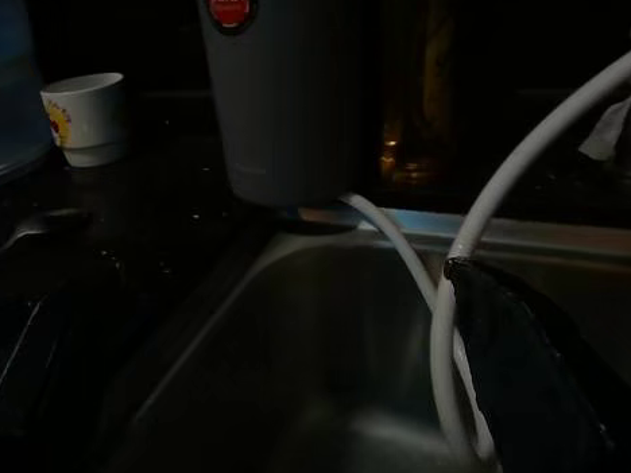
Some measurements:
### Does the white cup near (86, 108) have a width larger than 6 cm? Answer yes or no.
Yes

